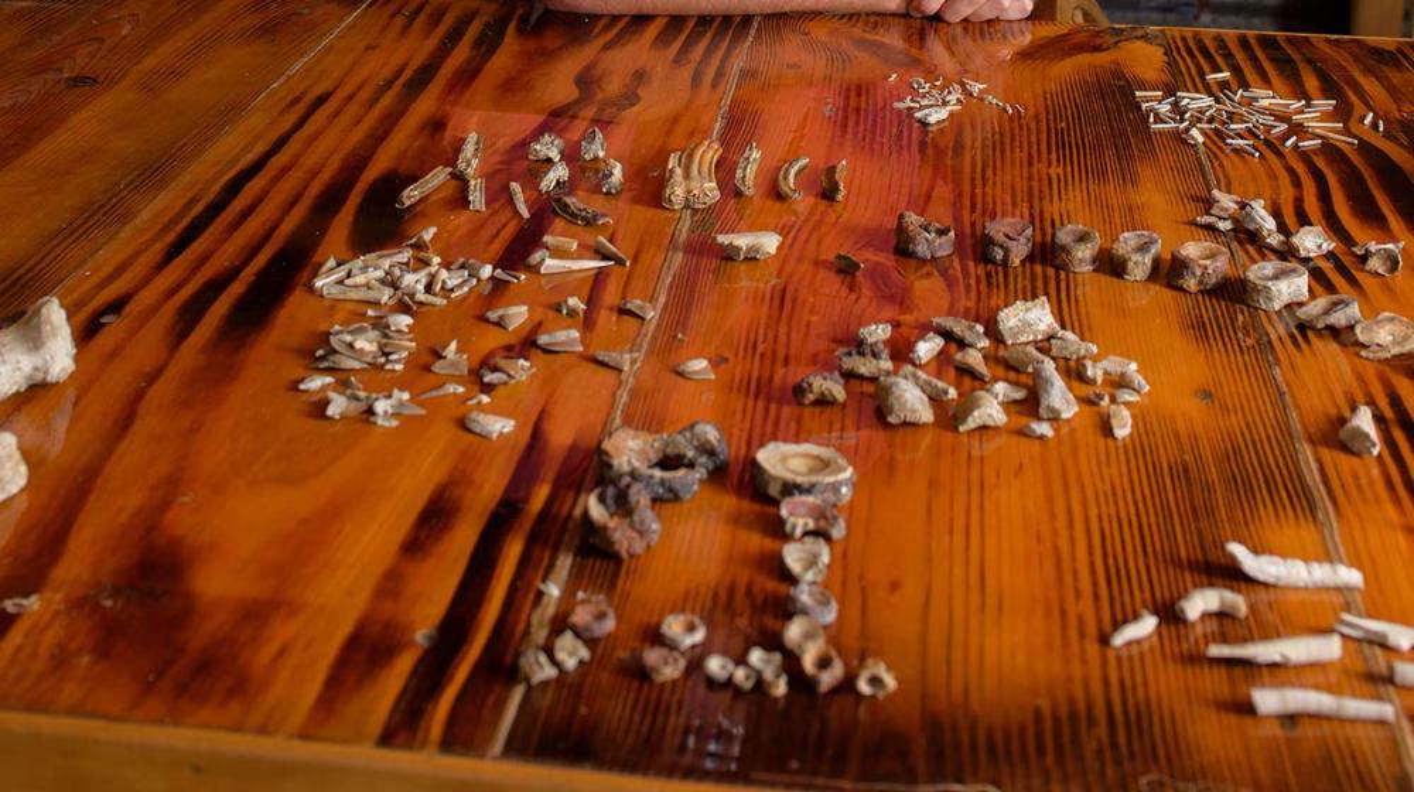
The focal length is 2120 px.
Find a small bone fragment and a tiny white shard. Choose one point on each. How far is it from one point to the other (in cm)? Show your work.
Small bone fragment: at (1294, 570), depth ≈ 114.5 cm
Tiny white shard: at (1318, 705), depth ≈ 106.5 cm
Offset across the image ≈ 6.2 cm
Depth offset = 114.5 − 106.5 = 8.0 cm
Straight-line distance = √(offset across the image² + depth offset²) = √(6.2² + 8.0²) = 10.1 cm
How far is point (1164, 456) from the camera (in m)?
1.237
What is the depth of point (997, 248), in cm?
143.7
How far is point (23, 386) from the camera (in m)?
1.298
